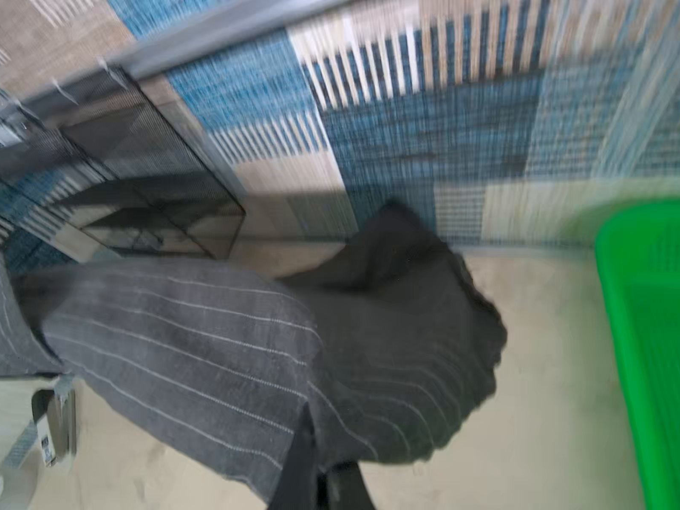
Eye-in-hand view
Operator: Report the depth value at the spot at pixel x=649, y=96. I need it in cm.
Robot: 30.1
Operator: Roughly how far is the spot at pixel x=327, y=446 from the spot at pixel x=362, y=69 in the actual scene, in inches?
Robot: 14.5
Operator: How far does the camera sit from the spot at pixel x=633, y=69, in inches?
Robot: 11.2
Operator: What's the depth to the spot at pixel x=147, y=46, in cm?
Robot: 35.6
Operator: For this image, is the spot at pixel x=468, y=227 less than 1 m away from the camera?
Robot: Yep.
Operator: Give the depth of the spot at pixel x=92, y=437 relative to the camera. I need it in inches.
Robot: 19.7
